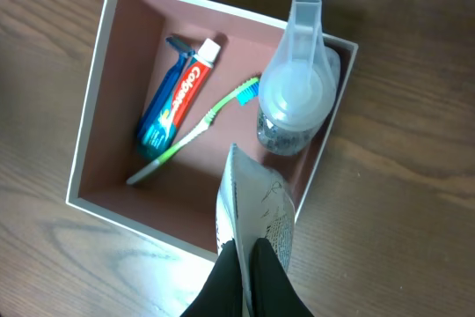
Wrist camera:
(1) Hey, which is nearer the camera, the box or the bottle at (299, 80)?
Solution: The bottle
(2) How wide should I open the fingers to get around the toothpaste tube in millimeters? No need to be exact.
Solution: 23 mm
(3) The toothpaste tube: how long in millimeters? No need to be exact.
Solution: 139 mm
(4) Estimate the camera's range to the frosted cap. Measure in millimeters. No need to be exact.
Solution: 280 mm
